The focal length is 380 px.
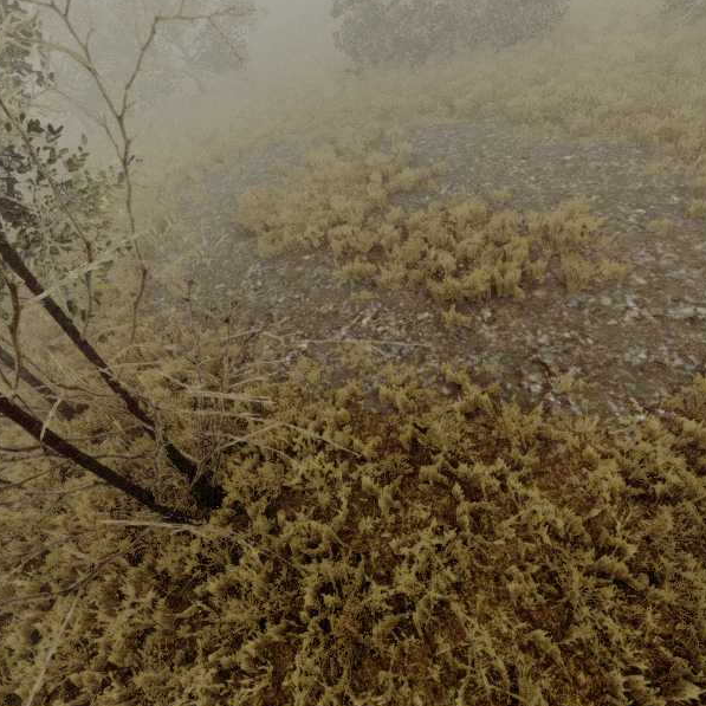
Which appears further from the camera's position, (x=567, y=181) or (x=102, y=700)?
(x=567, y=181)

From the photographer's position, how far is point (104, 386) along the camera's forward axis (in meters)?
6.90

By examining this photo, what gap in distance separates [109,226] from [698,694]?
32.7 feet

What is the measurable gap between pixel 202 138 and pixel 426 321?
16804 mm

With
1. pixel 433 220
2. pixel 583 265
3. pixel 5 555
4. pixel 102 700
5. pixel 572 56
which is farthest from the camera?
pixel 572 56

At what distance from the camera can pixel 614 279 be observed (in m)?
6.41

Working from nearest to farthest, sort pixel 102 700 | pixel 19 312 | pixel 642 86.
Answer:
pixel 19 312
pixel 102 700
pixel 642 86

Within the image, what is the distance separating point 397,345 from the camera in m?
6.39

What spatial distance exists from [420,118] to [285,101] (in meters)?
9.38

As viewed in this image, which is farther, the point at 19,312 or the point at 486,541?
the point at 486,541

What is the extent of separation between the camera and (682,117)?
911cm

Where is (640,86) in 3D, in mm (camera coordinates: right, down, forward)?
(8089, -7516, 10743)

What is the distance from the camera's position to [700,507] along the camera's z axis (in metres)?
3.82

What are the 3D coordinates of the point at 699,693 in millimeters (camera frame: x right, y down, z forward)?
(2570, 2527, 2940)

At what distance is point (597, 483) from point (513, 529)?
1.05 meters

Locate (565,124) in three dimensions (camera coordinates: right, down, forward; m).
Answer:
(6.12, -6.59, 10.93)

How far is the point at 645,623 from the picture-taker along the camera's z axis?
348cm

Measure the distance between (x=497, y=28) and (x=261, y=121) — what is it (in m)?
11.2

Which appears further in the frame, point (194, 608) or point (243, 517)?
point (243, 517)

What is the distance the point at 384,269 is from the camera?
736cm

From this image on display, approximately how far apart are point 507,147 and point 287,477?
35.6ft

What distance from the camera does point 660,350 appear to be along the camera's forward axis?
533 centimetres

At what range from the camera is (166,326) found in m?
7.91
